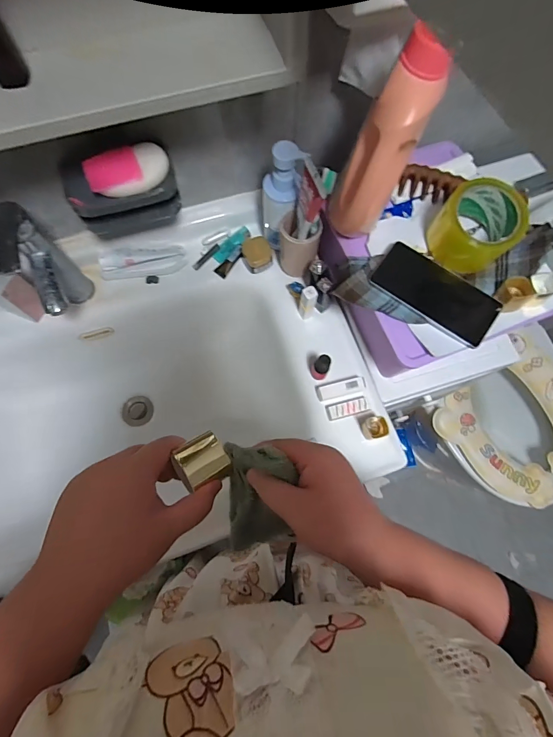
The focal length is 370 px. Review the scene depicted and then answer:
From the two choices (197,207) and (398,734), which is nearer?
(398,734)

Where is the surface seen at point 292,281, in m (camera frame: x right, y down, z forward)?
(0.026, -0.147, 0.620)

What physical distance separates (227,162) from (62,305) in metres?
0.33

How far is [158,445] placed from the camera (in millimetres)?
286

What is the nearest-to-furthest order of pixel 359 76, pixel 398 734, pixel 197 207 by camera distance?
pixel 398 734
pixel 359 76
pixel 197 207

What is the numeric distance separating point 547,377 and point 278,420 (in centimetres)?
78.0

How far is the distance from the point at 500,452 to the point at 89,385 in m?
0.96

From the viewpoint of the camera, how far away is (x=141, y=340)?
2.136 ft

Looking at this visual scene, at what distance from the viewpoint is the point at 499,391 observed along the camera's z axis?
1.12 meters

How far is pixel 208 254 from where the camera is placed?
0.62 metres

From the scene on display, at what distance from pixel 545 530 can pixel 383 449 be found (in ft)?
3.84

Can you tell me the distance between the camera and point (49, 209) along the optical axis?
21.63 inches

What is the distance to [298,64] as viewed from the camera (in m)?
0.47

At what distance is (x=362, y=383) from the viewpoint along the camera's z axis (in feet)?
1.81

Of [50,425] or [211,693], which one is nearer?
[211,693]

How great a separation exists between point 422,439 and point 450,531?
392 mm

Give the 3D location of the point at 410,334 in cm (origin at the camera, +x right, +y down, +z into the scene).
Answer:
(17.3, -4.4, 47.7)

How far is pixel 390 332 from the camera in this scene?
477 millimetres

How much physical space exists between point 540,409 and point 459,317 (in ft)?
1.16

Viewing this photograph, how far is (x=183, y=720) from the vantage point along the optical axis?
0.16 meters

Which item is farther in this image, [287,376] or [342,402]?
[287,376]

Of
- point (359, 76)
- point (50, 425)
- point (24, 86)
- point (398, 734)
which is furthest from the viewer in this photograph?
point (50, 425)

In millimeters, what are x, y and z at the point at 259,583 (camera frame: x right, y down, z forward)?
(-16, 207, 355)
